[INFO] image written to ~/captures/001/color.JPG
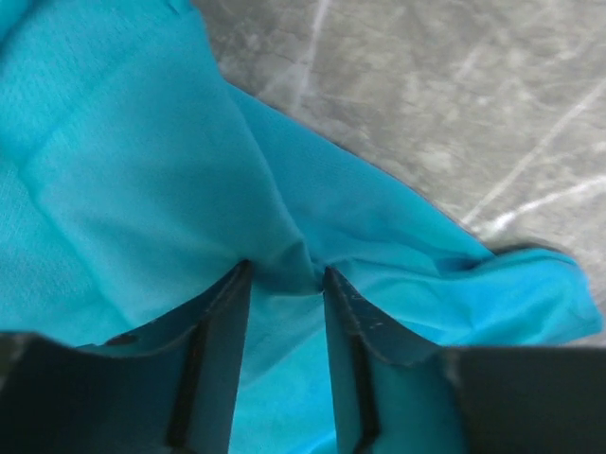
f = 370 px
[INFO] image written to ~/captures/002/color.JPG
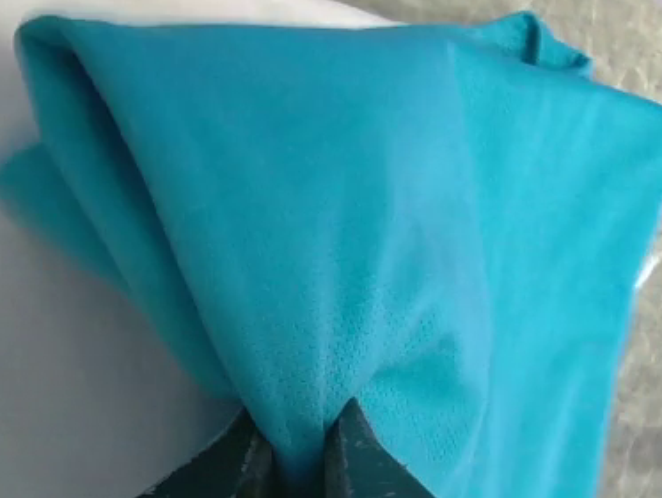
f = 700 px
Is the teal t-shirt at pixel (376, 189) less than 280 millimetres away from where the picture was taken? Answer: yes
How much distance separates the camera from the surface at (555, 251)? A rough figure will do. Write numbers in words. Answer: two hundred fifty millimetres
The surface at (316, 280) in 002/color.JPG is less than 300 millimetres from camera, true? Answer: yes
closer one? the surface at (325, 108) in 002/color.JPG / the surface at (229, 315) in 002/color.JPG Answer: the surface at (229, 315) in 002/color.JPG
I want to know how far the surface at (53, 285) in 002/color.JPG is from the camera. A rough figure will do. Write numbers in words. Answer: one hundred eighty-seven millimetres
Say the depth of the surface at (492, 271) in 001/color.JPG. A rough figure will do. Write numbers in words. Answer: two hundred ten millimetres
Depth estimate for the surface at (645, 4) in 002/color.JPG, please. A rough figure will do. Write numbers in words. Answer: three hundred twenty-one millimetres
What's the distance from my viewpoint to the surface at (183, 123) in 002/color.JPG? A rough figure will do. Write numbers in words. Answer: one hundred thirty-four millimetres
